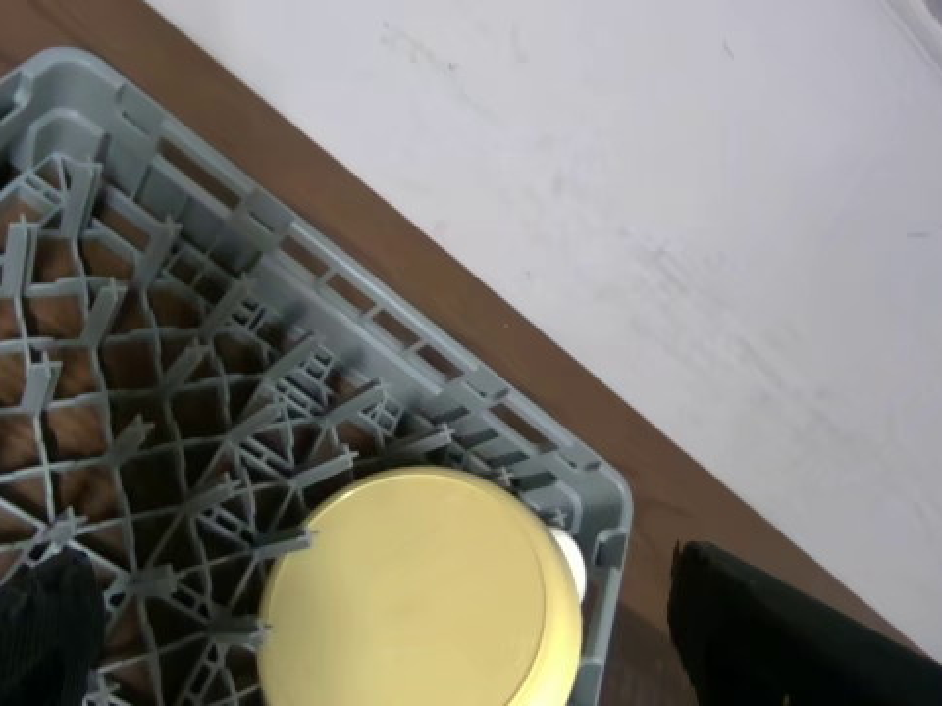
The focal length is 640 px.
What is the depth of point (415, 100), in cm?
50.5
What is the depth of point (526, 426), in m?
0.467
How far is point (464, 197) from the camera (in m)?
0.556
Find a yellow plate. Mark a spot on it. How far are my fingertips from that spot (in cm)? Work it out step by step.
Where the fingertips would meet: at (372, 579), depth ≈ 9.5 cm
Yellow plate: at (422, 614), depth ≈ 33.5 cm
Ahead = object depth - fingertip depth = 33.5 - 9.5 = 24.0 cm
Right of the fingertips ≈ 2.4 cm
Down from the fingertips ≈ 10.3 cm
Total distance = sqrt(ahead^2 + right^2 + down^2) = sqrt(24.0^2 + 2.4^2 + 10.3^2) = 26.2 cm
